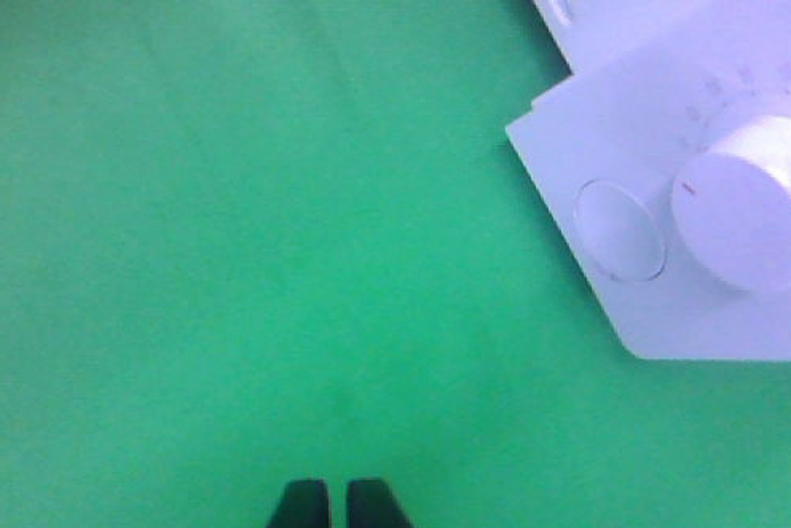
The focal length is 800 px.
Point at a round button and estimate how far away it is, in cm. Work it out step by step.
Pixel: (619, 230)
Edges: (579, 194), (658, 273)
Span in pixels = √((658 − 579)² + (273 − 194)²) = 112 px
Real span ≈ 3.3 cm
Depth = focal length × real span ÷ span in pixels = 800 × 3.3 ÷ 112 = 23.6 cm
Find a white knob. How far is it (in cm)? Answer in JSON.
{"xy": [758, 197], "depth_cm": 17.3}
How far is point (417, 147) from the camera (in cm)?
27.0
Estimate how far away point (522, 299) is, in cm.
28.1
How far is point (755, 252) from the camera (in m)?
0.177
